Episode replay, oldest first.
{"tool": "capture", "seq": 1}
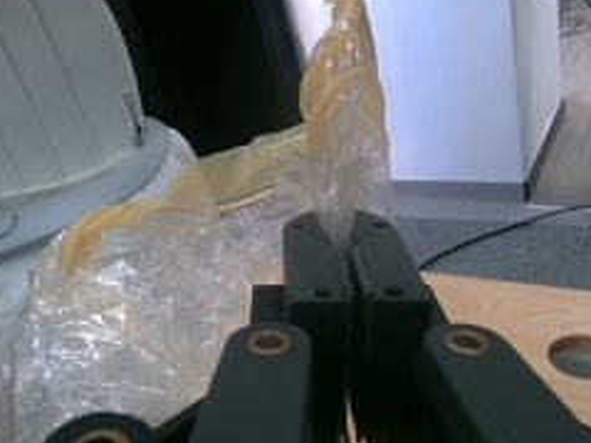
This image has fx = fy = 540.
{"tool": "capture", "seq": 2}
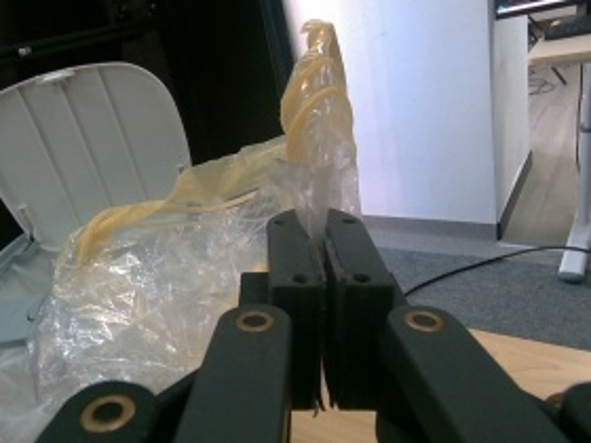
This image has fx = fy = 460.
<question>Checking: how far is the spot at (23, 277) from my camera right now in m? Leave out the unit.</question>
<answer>0.366</answer>
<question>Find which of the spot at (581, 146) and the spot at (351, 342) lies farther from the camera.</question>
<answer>spot at (581, 146)</answer>
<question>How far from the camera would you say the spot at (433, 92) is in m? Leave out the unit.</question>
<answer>1.639</answer>
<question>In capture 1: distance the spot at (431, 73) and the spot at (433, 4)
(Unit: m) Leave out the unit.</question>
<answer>0.210</answer>
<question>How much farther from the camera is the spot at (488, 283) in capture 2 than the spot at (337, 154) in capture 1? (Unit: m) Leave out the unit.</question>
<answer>1.448</answer>
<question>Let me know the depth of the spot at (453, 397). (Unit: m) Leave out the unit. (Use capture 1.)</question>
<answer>0.063</answer>
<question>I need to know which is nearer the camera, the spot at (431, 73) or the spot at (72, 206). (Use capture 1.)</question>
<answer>spot at (72, 206)</answer>
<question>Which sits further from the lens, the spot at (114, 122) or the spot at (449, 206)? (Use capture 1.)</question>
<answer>spot at (449, 206)</answer>
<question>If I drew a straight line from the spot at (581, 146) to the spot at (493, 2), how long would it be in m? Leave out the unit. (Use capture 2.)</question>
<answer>0.568</answer>
